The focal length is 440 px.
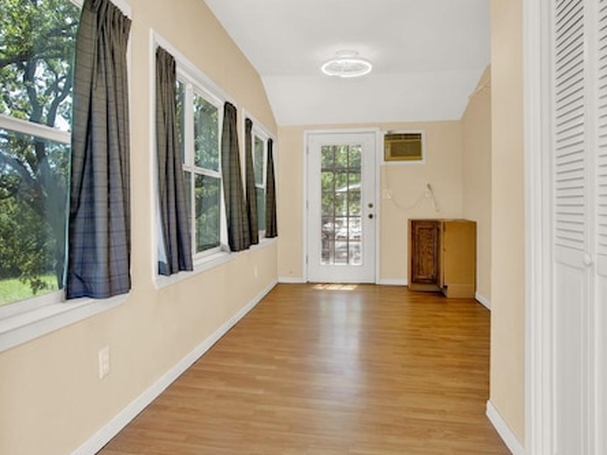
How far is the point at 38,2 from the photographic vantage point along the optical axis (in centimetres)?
159

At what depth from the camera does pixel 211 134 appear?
3.57 meters

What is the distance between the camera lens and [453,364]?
304 centimetres

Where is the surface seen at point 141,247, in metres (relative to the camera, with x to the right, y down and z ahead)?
(-0.84, 0.11, 2.23)

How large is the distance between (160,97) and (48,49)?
0.74 metres

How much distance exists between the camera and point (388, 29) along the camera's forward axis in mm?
3733

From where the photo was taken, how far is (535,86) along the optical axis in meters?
1.73

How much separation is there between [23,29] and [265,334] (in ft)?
9.09

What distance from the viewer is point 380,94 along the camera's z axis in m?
5.61

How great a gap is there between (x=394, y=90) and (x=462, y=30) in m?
1.72

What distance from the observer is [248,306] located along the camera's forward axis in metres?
4.46

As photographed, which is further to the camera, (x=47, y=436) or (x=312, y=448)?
(x=312, y=448)

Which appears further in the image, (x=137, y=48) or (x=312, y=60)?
(x=312, y=60)

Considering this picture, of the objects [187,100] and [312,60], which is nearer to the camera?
[187,100]

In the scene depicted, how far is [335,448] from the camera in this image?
6.29 ft

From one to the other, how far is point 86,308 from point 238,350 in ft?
5.35

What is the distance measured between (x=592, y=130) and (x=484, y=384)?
1.79 m

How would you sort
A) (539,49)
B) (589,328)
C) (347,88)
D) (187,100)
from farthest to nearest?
(347,88)
(187,100)
(539,49)
(589,328)

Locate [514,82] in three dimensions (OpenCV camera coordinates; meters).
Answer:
(0.88, -0.61, 1.92)

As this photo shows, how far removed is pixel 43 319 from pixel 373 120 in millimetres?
5253

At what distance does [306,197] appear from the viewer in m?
6.28

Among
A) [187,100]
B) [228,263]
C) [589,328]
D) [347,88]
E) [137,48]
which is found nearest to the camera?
[589,328]

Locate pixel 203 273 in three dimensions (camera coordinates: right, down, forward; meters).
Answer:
(-0.74, 0.34, 3.18)
